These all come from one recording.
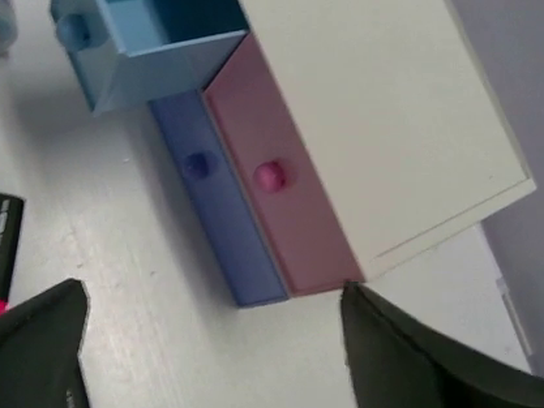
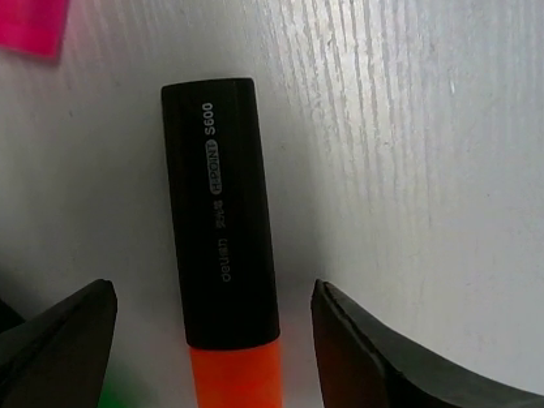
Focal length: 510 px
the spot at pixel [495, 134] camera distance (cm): 14.7
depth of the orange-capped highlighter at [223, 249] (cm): 13.6
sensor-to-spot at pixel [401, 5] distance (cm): 13.6
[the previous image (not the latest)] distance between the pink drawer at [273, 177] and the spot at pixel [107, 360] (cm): 17.5
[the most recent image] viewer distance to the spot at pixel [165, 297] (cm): 15.4
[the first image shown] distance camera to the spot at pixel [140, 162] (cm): 39.7
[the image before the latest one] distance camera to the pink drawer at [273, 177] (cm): 30.1
